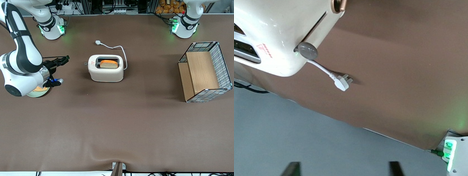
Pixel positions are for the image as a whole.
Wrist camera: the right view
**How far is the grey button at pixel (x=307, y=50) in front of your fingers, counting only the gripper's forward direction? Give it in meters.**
0.098 meters

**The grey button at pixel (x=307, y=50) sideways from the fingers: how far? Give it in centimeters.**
left: 4.9 centimeters

